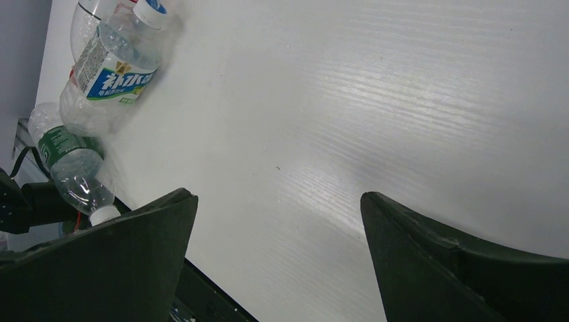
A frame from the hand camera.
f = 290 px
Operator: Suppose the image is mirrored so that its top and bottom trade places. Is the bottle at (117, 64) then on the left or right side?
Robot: Left.
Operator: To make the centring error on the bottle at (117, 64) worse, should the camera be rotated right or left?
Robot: Right.
